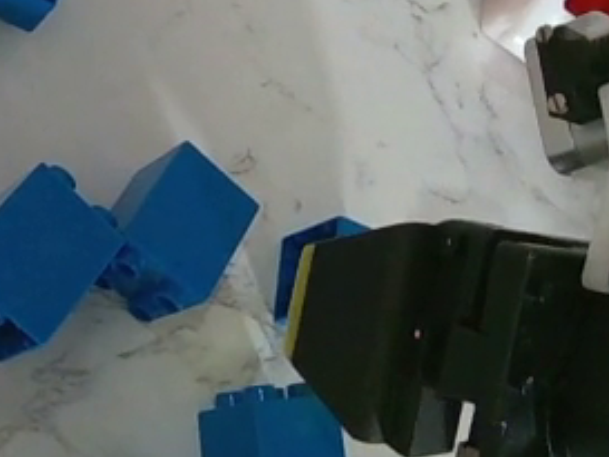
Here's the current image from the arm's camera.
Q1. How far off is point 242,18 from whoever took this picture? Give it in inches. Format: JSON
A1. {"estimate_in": 13.0}

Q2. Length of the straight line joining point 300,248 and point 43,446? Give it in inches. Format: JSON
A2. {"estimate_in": 4.2}

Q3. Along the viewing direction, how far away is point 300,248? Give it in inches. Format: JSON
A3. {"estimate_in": 11.9}

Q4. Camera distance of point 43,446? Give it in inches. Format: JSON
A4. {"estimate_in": 9.6}

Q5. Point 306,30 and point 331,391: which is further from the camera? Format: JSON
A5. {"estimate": "point 306,30"}

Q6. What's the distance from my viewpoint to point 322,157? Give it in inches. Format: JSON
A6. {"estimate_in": 13.3}

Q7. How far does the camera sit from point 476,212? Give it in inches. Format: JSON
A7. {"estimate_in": 15.2}

